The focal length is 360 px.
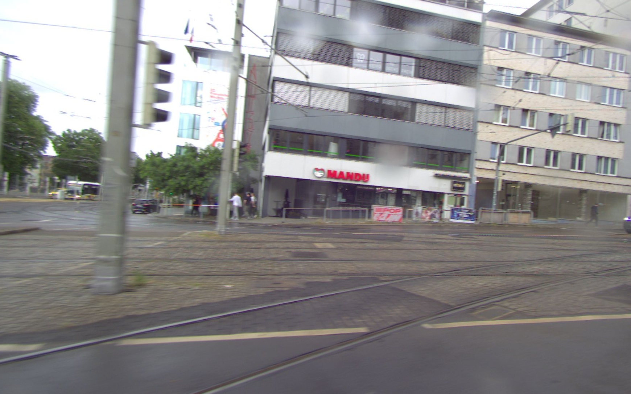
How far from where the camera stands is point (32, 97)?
7138cm

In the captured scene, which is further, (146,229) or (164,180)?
(164,180)

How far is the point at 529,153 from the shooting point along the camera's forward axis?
27442mm

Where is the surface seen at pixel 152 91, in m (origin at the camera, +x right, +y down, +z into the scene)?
(-2.19, -1.37, 4.86)

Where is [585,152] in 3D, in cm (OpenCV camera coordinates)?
(2182, -343, 2824)

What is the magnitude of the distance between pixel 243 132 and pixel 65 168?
6266 centimetres

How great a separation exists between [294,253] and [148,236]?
5.28 meters

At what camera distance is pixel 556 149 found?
91.4 ft

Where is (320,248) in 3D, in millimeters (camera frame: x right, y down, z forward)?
(121, 1284, 9181)

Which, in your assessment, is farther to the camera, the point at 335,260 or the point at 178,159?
the point at 178,159

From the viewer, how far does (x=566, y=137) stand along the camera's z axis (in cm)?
2821

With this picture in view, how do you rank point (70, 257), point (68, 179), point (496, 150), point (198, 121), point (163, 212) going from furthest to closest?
point (68, 179) → point (198, 121) → point (163, 212) → point (496, 150) → point (70, 257)

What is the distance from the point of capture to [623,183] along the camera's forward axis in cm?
2908

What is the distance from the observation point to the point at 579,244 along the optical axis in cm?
1189

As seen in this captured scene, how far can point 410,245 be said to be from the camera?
1051cm

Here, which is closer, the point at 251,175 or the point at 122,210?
the point at 122,210

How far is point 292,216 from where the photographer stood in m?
24.3

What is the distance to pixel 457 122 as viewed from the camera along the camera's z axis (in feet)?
86.3

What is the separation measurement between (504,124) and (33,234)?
93.7 ft

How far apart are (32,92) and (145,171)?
63971mm

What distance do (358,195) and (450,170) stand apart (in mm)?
7004

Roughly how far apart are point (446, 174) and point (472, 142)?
3.20 meters

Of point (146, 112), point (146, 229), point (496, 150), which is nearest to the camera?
point (146, 112)
